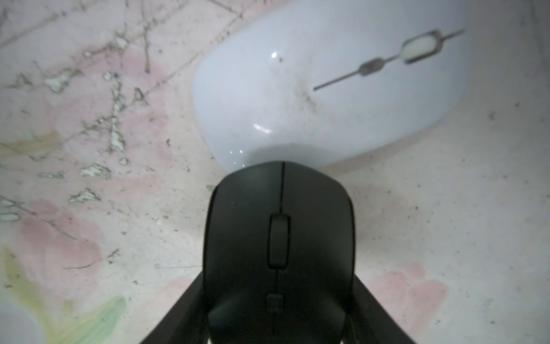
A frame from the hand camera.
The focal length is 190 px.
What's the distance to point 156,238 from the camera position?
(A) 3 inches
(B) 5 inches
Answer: B
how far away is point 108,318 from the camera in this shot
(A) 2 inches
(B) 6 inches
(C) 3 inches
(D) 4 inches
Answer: B
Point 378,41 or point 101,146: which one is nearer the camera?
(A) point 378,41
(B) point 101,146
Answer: A
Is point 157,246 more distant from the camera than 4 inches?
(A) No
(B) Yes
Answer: B
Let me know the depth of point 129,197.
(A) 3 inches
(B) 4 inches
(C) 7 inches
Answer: B
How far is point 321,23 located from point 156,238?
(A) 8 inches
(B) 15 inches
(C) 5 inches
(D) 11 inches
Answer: C
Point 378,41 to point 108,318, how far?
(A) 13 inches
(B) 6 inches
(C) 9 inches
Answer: C
